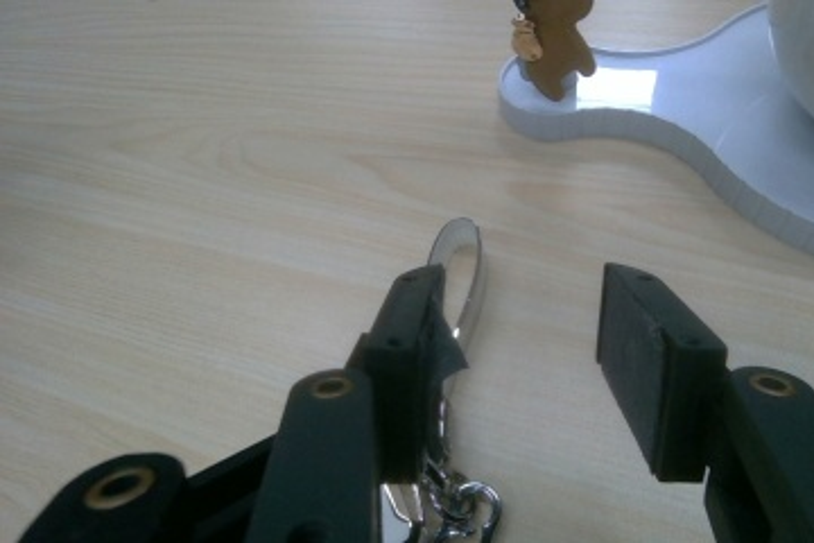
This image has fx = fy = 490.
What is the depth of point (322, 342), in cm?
19.5
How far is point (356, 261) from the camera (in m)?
0.214
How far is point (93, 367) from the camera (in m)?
0.203
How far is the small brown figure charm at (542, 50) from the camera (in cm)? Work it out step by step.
Actual size ~ 3.4 cm
Edges: (514, 50), (591, 50)
Size in the image = 591 - 514 = 77 px
Distance = focal length * actual size / size in the image = 490 * 3.4 / 77 = 21.6 cm
